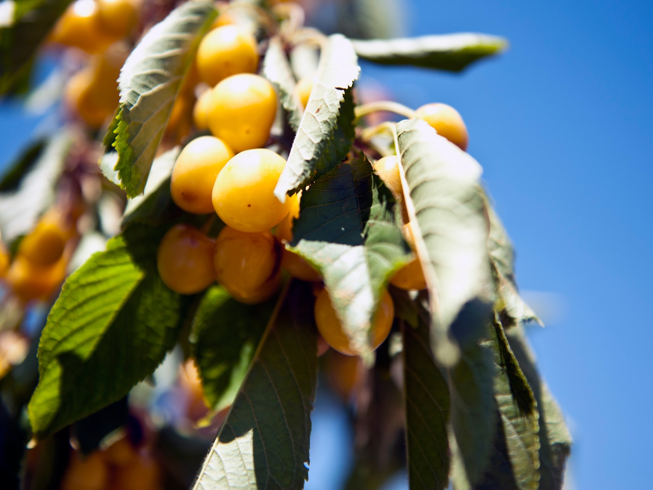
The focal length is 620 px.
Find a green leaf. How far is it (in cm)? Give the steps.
Location: (444, 226)
Opposite edges: (423, 121), (457, 360)
Size in pixels = √((457 − 423)² + (360 − 121)²) = 241 px
Physical size ≈ 5.3 cm
Depth = focal length × physical size / size in pixels = 620 × 5.3 / 241 = 13.6 cm
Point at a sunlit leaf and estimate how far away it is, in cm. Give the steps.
Location: (104, 331)
Opposite edges: (43, 435), (164, 228)
Size in pixels = √((164 − 43)² + (435 − 228)²) = 240 px
Physical size ≈ 7.2 cm
Depth = focal length × physical size / size in pixels = 620 × 7.2 / 240 = 18.6 cm
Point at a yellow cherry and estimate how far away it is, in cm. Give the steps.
Location: (250, 191)
Opposite edges: (242, 230), (258, 149)
Size in pixels = √((258 − 242)² + (230 − 149)²) = 83 px
Physical size ≈ 2.1 cm
Depth = focal length × physical size / size in pixels = 620 × 2.1 / 83 = 15.7 cm
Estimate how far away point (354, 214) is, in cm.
15.7
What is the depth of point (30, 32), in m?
0.248
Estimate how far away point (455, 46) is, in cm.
23.1
